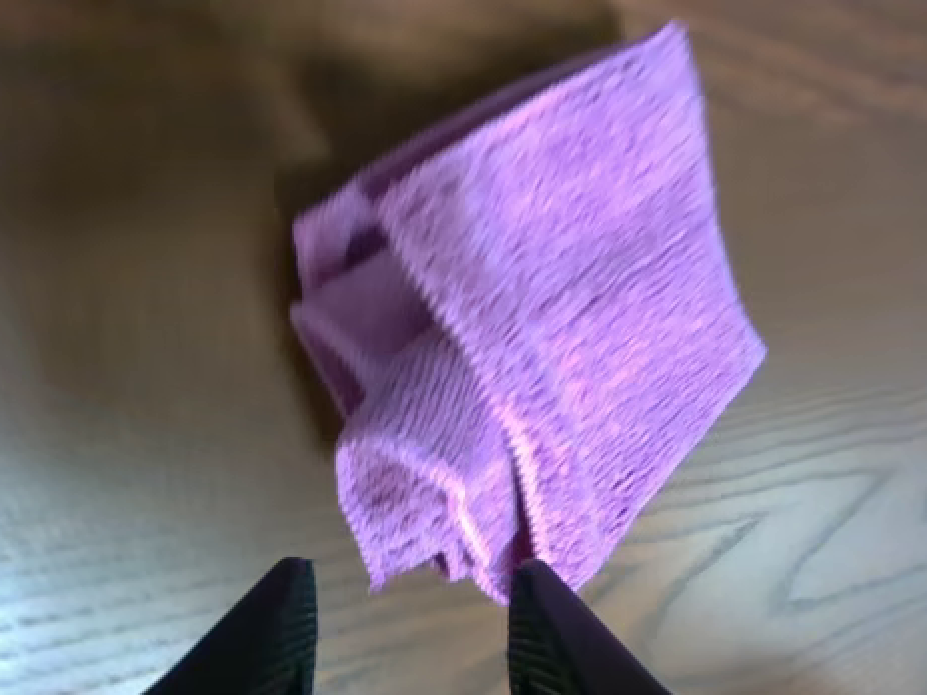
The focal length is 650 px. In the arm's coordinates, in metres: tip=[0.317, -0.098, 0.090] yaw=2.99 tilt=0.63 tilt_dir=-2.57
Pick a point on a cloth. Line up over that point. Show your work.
Cloth: at (524, 328)
Spot straight below the gripper: (232, 458)
Offset right in the image ≈ 0.053 m
Offset up in the image ≈ 0.038 m
Image right, in the arm's axes = (cos(yaw), sin(yaw)) = (cos(2.99), sin(2.99)) = (-0.989, 0.151)
Image up, in the arm's axes = (-sin(yaw), cos(yaw)) = (-0.151, -0.989)
Move = offset right × image right + offset up × image up = 0.053 × (-0.989, 0.151) + 0.038 × (-0.151, -0.989) = (-0.058, -0.030) m
Goal = tip + move = (0.317, -0.098) + (-0.058, -0.030) = (0.259, -0.128) m
Distance to move = √((-0.058)² + (-0.030)²) = 0.065 m
Lined up before moving (within 0.02 m)? 0.065 ≥ 0.02, so no
